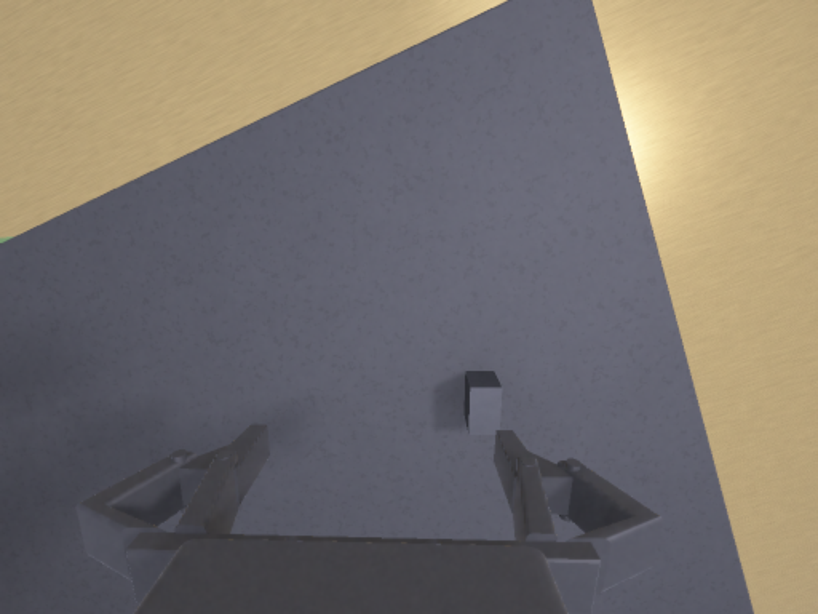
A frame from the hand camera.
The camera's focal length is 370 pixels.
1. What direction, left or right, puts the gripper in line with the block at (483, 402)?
right
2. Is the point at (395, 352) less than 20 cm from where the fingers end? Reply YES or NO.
YES
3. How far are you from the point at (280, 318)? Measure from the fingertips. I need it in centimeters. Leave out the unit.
17.0
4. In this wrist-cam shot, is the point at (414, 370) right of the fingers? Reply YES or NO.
YES
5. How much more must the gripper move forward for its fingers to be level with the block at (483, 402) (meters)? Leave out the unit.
0.110
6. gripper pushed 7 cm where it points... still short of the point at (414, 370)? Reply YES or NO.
YES
